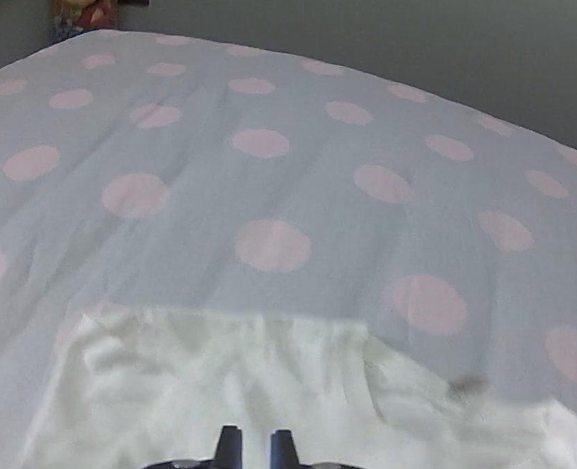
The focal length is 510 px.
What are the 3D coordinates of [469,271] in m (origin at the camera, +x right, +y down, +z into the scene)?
(0.179, 0.032, 0.487)

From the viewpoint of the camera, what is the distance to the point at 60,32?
1.67 m

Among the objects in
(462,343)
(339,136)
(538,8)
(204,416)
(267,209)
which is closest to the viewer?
(204,416)

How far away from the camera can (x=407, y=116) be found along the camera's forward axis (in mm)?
763

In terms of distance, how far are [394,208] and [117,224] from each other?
28.8cm

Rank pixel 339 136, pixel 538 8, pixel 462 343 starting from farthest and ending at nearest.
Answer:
1. pixel 538 8
2. pixel 339 136
3. pixel 462 343

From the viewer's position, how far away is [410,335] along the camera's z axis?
16.09 inches

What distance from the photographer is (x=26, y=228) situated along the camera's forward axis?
0.46 m

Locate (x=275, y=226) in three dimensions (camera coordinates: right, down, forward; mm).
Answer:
(-12, -7, 497)

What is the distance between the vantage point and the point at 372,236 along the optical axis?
50.6 centimetres

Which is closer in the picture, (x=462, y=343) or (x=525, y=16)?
(x=462, y=343)

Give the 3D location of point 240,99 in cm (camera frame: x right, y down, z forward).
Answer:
(-6.7, -19.7, 72.9)

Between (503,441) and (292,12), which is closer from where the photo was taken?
(503,441)

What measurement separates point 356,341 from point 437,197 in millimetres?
259

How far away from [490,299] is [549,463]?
0.17 meters

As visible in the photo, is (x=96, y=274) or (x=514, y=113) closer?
(x=96, y=274)

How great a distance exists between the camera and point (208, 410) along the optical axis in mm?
329

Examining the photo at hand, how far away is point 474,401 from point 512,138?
1.814 feet

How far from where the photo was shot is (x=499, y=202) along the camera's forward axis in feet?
1.98

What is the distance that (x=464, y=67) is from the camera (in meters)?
1.44

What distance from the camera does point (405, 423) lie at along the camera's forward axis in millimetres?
338

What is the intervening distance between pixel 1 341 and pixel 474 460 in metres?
0.36

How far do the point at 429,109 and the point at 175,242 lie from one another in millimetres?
521
